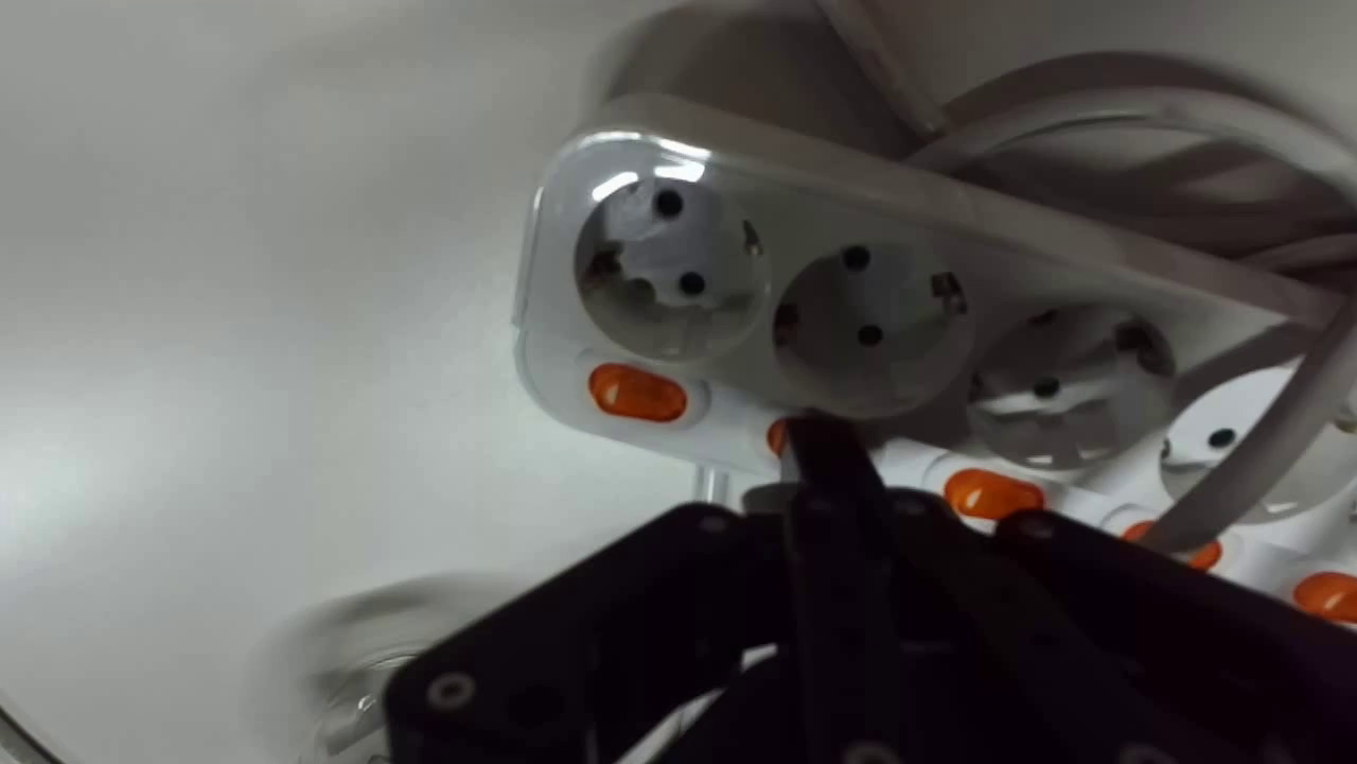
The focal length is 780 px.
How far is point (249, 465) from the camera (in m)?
0.24
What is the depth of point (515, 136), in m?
0.20
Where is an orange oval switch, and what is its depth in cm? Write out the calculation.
Location: (633, 394)
Endpoints: (589, 382), (686, 407)
Apparent size = sqrt((686 - 589)**2 + (407 - 382)**2) = 100 px
Actual size ~ 2.2 cm
Distance from the camera = focal length * actual size / apparent size = 780 * 2.2 / 100 = 17.2 cm
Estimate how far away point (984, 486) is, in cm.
17.1
